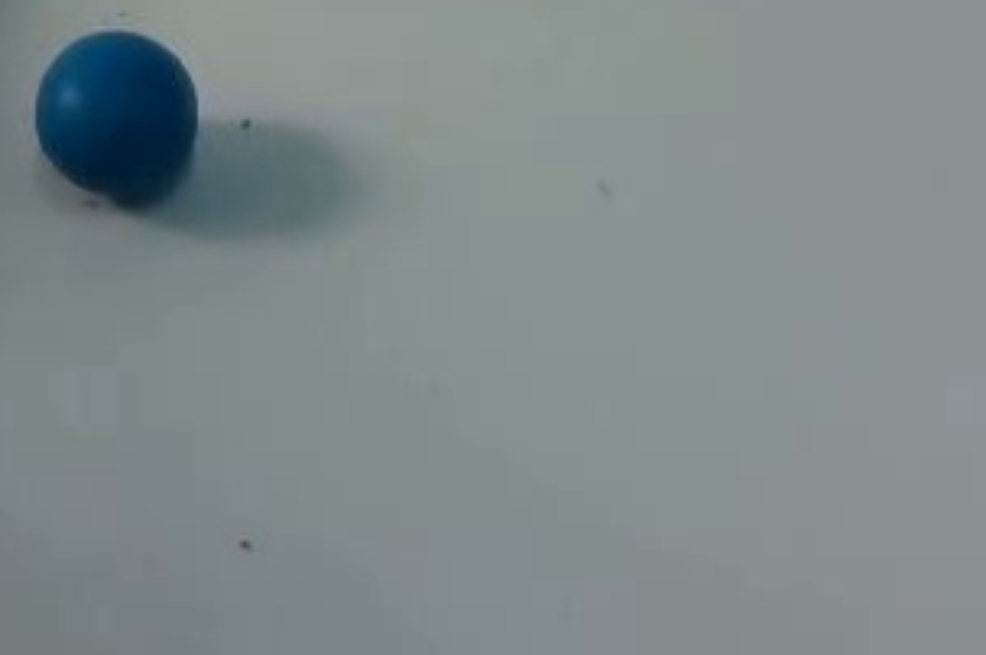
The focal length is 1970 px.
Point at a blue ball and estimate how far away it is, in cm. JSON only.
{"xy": [118, 92], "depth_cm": 50.1}
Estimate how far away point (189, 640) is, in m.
0.438
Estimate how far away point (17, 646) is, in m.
0.438
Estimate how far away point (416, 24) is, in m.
0.573
